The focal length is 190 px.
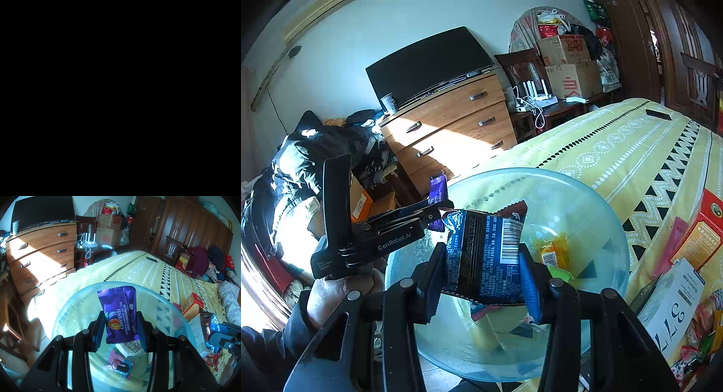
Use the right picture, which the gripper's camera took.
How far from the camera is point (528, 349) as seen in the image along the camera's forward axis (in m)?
0.201

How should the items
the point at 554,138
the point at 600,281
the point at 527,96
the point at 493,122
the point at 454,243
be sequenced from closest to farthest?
the point at 454,243 → the point at 600,281 → the point at 554,138 → the point at 493,122 → the point at 527,96

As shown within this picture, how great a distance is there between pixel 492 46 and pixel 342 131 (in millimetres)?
1335

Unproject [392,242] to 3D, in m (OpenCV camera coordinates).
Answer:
(-0.075, 0.035, 0.141)

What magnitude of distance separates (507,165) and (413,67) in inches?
40.97

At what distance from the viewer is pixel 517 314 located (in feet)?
0.847

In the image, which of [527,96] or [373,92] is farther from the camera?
[527,96]

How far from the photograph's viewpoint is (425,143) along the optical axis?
3.359 feet

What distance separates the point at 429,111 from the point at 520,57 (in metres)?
1.009

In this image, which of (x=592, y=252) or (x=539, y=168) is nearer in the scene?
(x=592, y=252)

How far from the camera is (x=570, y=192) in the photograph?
0.960 ft

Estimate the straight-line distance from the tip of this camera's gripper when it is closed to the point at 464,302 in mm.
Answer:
236

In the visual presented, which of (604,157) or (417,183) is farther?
(417,183)

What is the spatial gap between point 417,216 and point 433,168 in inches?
39.30

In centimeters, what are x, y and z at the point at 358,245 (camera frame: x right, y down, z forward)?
(-10.0, 3.6, 12.2)

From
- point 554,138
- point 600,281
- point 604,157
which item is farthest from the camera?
point 554,138

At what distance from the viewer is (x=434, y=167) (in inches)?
44.09

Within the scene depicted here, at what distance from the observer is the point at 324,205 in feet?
0.372

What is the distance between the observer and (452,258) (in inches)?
4.08

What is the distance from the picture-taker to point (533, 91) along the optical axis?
3.999ft

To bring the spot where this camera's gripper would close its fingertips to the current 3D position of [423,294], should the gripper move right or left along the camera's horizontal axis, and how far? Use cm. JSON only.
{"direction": "left", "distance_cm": 2.6}

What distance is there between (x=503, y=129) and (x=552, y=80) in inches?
29.11

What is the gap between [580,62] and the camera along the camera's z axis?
1035mm

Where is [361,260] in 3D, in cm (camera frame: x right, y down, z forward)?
(-9.9, 5.0, 12.4)

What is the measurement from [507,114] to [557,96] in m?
0.626

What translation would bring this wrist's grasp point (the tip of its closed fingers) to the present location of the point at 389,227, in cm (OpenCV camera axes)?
(-8.5, -1.3, 2.5)

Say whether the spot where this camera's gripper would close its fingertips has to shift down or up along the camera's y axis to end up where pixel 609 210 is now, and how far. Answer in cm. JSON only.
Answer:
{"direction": "up", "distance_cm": 2.3}
